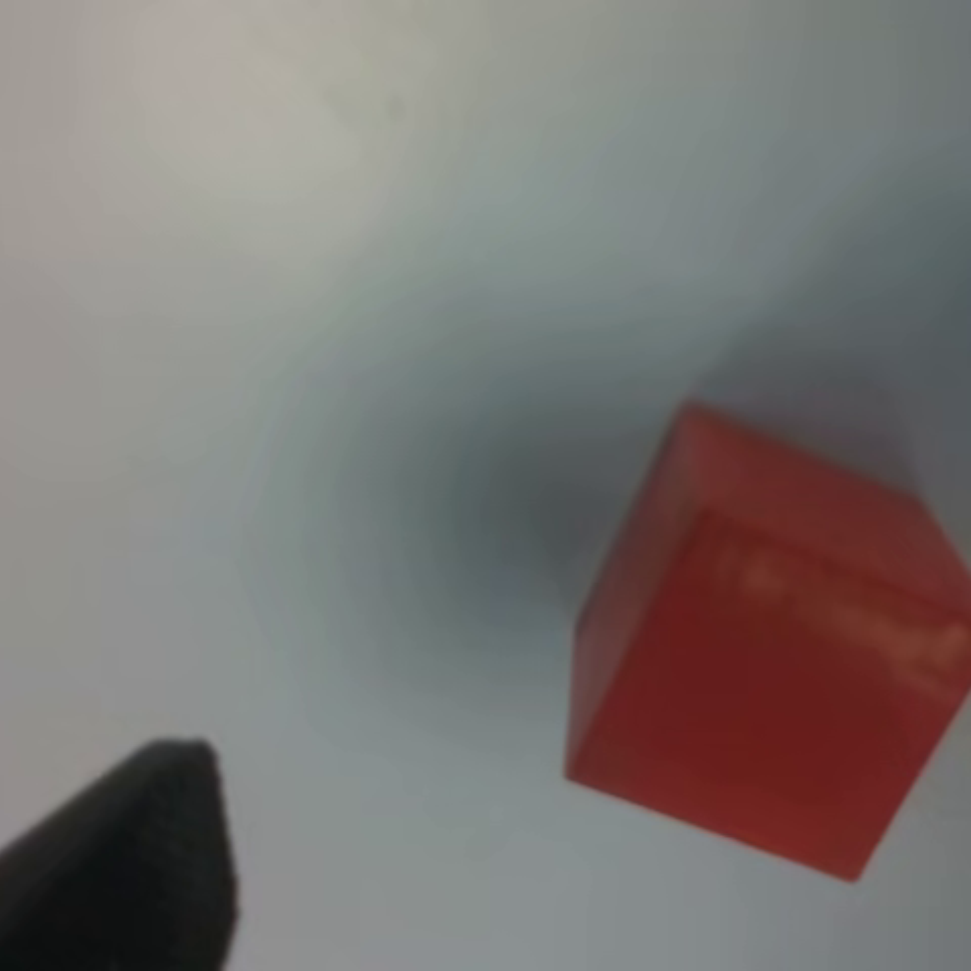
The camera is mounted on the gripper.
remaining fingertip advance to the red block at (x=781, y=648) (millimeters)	23
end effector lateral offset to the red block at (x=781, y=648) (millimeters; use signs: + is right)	14
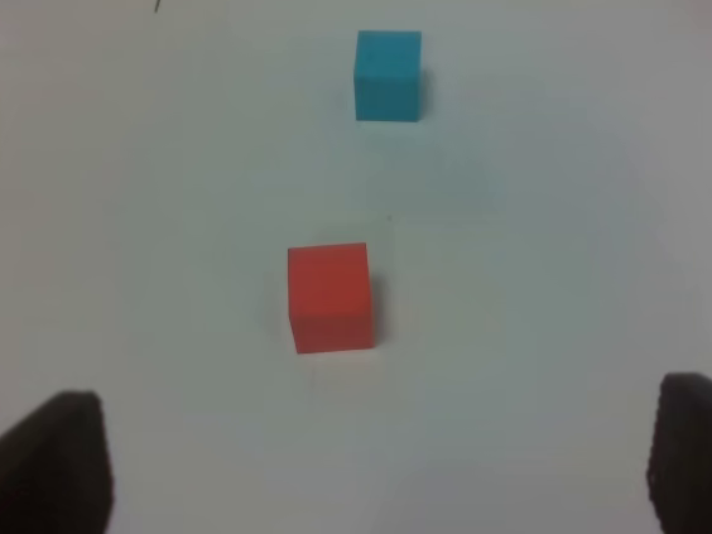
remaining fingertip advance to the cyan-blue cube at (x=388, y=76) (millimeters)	360
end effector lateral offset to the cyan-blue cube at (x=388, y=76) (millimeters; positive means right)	24
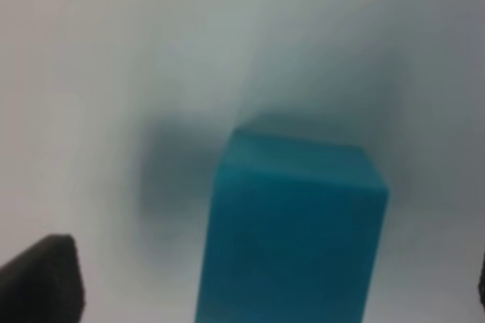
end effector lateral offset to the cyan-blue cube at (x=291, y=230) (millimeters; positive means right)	3
